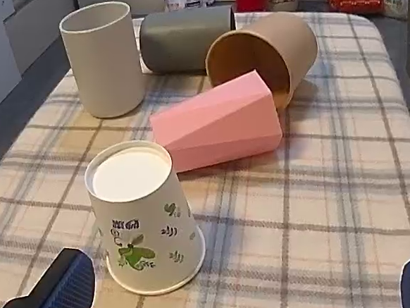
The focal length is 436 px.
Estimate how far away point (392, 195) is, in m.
0.326
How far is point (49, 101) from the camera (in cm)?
46.6
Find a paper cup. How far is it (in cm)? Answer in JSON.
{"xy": [145, 218], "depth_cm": 23.8}
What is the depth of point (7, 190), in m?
0.353
